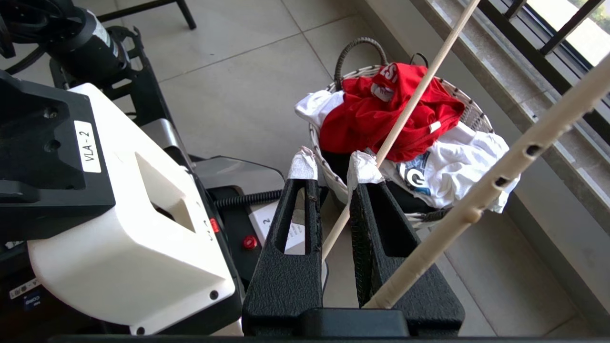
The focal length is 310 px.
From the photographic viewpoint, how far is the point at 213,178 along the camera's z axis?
0.68m

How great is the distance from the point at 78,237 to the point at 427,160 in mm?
561

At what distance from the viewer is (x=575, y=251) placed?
2.421ft

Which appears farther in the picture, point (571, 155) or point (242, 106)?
point (242, 106)

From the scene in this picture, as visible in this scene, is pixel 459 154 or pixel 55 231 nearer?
pixel 55 231

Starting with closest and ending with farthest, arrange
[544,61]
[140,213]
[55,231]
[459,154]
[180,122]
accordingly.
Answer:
[55,231] → [140,213] → [459,154] → [544,61] → [180,122]

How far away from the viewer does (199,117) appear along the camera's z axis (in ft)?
3.39

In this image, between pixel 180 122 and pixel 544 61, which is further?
pixel 180 122

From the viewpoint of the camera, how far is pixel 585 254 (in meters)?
0.72

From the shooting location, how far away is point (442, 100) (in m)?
0.61

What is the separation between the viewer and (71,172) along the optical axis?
187 millimetres

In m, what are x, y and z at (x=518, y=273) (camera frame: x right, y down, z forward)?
(0.565, 0.273, 0.826)

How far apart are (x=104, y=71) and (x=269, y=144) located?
0.55 meters

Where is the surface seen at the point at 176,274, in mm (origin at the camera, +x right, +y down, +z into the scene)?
(-115, 90, 272)

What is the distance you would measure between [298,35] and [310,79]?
21.1 centimetres

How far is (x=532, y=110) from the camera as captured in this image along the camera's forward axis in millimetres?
713

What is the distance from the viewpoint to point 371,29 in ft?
3.81

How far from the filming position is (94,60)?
46.7 cm

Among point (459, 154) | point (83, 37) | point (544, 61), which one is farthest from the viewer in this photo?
point (544, 61)

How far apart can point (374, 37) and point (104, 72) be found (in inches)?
37.00

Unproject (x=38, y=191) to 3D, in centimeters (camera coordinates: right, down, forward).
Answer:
(-14.3, 1.0, 16.4)

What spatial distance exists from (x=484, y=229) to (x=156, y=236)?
2.930 ft

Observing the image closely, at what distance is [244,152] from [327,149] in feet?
1.36
